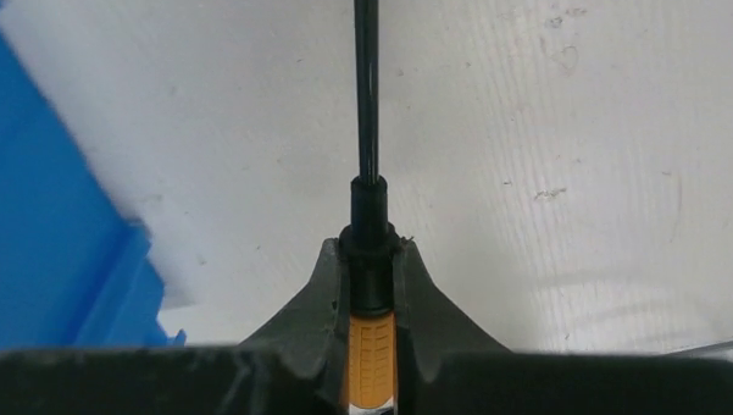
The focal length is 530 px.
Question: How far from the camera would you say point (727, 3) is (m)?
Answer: Approximately 0.210 m.

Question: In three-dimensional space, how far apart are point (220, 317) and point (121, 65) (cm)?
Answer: Approximately 17.2 cm.

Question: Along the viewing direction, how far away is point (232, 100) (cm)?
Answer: Approximately 24.1 cm.

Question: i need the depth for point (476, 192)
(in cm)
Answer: Approximately 27.4 cm.

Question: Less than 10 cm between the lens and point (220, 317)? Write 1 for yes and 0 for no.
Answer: 0

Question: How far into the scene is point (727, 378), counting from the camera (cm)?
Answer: Approximately 3.3 cm.

